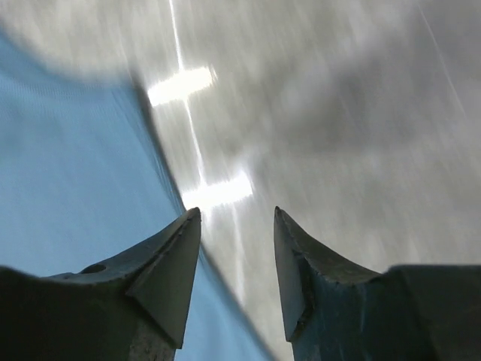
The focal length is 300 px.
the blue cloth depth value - 20.1 centimetres
